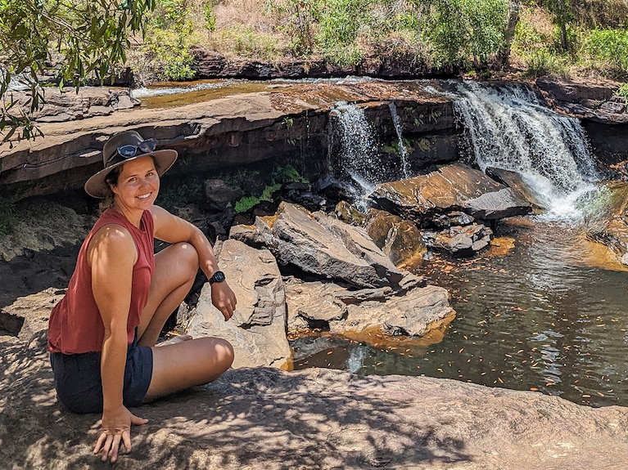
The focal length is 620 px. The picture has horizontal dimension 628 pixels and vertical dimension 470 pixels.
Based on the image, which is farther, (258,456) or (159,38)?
(159,38)

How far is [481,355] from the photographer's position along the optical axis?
6690 millimetres

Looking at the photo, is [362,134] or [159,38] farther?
[159,38]

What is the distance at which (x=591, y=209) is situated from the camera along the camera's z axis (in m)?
11.5

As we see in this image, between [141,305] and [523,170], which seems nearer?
[141,305]

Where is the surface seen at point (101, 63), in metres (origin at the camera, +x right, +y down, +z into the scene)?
(-1.16, -0.94, 3.34)

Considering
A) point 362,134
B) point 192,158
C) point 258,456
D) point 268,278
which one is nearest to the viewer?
point 258,456

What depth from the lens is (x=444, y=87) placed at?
544 inches

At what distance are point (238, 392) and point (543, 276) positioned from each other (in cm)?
648

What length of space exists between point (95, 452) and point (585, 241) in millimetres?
9195

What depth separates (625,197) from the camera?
11622mm

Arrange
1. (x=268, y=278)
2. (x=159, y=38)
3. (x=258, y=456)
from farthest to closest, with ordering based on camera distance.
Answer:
(x=159, y=38) > (x=268, y=278) > (x=258, y=456)

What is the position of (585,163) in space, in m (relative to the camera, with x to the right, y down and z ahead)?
(5.80, -1.54, 13.36)

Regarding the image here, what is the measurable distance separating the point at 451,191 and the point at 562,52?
9.95 metres

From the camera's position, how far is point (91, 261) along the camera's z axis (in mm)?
2653

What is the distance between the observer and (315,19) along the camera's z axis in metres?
17.0

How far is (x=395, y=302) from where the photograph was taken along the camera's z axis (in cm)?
781

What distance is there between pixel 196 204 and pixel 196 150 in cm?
84

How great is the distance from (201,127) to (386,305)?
3.59m

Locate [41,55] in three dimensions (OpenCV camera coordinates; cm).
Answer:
(-152, -100, 341)

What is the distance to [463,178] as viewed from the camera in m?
11.1

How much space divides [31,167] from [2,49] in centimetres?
358

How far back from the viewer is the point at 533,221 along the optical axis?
10955 millimetres
